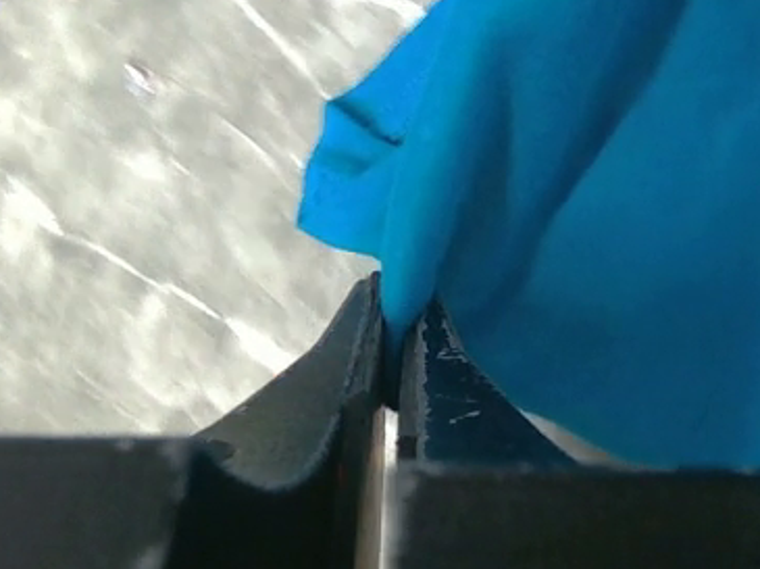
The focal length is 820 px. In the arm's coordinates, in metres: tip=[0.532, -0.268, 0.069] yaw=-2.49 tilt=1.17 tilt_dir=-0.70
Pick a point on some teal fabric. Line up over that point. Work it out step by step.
Teal fabric: pixel (733, 155)
Spot straight below the gripper: (463, 317)
Gap right in the image ~ 0.055 m
Gap up in the image ~ 0.031 m
Image right, in the arm's axes = (cos(yaw), sin(yaw)) = (cos(-2.49), sin(-2.49)) = (-0.795, -0.606)
Image up, in the arm's axes = (-sin(yaw), cos(yaw)) = (0.606, -0.795)
Move = gap right * image right + gap up * image up = 0.055 * (-0.795, -0.606) + 0.031 * (0.606, -0.795) = (-0.025, -0.058) m
Goal = tip + move = (0.532, -0.268) + (-0.025, -0.058) = (0.507, -0.326) m
Distance to move = sqrt((-0.025)**2 + (-0.058)**2) = 0.063 m
Lined up before the move (within 0.02 m)? 0.063 >= 0.02, so no
